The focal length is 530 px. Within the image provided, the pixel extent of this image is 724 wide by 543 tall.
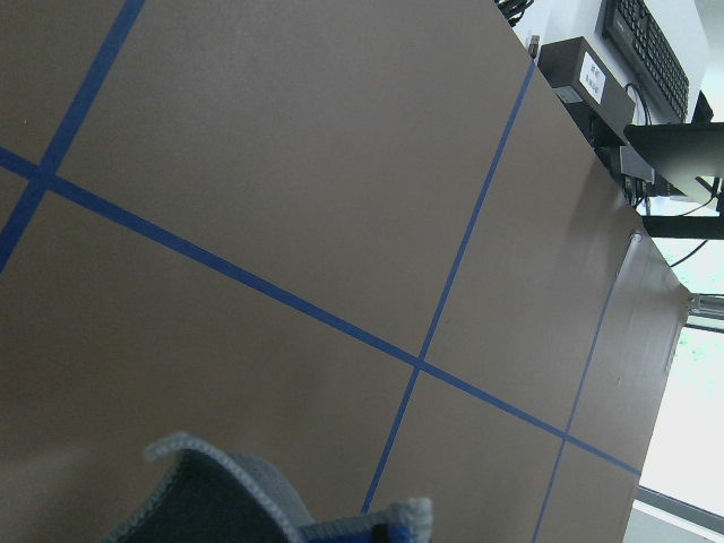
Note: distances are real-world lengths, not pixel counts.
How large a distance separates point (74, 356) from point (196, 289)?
92mm

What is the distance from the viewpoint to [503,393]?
69.5 centimetres

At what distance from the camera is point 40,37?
12.16 inches

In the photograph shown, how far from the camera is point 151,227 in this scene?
14.38 inches

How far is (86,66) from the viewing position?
1.072 feet

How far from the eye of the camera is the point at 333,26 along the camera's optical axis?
17.63 inches

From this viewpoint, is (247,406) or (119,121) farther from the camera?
(247,406)

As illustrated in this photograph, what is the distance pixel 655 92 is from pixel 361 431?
3.336 feet

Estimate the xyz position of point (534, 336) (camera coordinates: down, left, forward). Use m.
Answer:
(0.086, -0.239, 0.733)

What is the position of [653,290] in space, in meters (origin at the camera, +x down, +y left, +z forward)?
(0.030, -0.565, 1.021)

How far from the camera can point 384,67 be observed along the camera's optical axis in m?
0.49

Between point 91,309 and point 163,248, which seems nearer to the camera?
point 91,309

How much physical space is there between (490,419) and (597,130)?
1.800 feet

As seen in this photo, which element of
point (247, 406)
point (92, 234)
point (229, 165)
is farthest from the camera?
point (247, 406)

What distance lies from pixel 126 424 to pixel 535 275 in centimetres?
54.2

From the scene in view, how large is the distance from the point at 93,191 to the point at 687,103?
1.37 meters

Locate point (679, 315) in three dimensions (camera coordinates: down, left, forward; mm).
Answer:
(88, -689, 1142)

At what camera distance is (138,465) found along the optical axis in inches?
14.86

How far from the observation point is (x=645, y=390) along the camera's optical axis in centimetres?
105.5

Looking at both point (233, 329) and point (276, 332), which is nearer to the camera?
point (233, 329)

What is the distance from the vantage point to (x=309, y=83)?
0.44 meters

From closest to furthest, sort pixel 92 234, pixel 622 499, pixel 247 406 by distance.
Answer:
pixel 92 234 < pixel 247 406 < pixel 622 499

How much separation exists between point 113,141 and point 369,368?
306 millimetres
